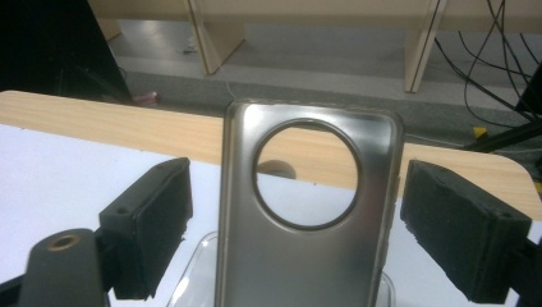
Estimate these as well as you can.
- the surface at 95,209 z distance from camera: 27 cm
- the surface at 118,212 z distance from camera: 7 cm
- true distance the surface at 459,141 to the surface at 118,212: 143 cm
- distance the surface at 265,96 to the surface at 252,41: 74 cm
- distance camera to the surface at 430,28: 129 cm
